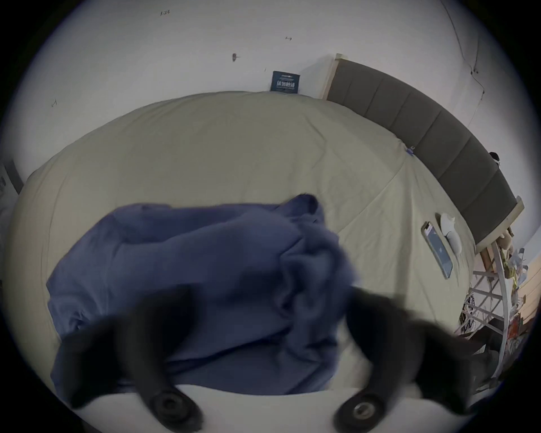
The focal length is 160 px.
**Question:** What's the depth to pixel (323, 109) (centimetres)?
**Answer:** about 54.6 centimetres

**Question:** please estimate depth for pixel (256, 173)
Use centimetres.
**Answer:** about 23.1 centimetres

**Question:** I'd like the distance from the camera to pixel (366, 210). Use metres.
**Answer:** about 0.231 metres

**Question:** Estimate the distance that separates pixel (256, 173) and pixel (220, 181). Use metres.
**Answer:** about 0.054 metres

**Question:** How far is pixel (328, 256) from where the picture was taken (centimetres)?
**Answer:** about 11.3 centimetres

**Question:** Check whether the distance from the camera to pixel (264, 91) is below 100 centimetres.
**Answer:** yes

